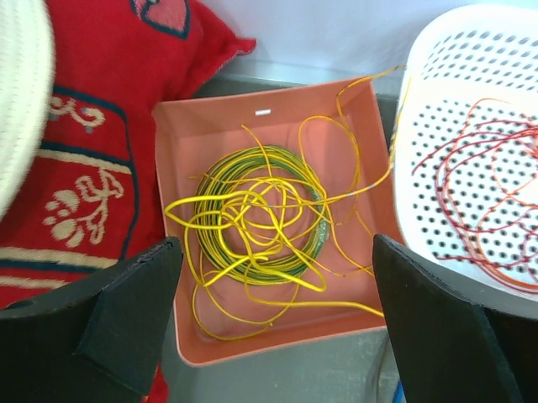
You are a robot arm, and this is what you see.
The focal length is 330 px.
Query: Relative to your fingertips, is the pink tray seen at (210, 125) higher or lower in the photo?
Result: The pink tray seen at (210, 125) is higher in the photo.
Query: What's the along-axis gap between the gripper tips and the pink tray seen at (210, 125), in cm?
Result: Around 16.6 cm forward.
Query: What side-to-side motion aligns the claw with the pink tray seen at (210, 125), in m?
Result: Looks like 0.060 m to the left.
